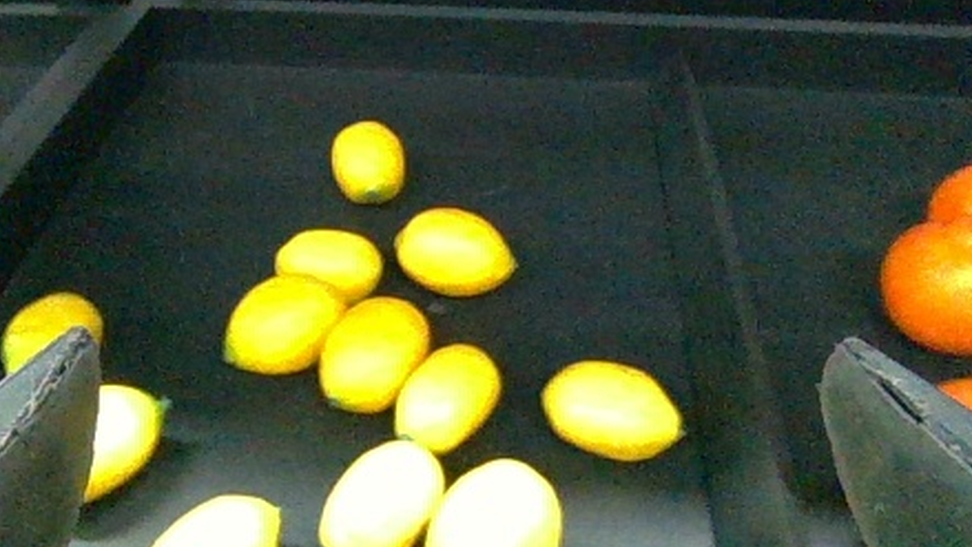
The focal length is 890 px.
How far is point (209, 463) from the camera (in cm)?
56.2
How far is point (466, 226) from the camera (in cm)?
68.8
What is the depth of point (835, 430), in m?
0.10
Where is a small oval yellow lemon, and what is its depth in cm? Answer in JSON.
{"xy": [379, 339], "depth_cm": 59.1}
